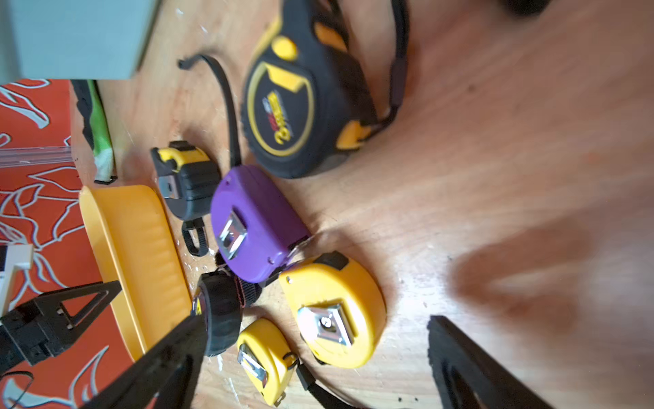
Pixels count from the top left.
Depth-wise, which is further back, the purple tape measure at 254,223 or the black-and-yellow tape measure at 290,106?
A. the black-and-yellow tape measure
B. the purple tape measure
Answer: B
Edge to edge, how wide is the purple tape measure at 254,223?
A. 4.8 inches
B. 2.3 inches
Answer: B
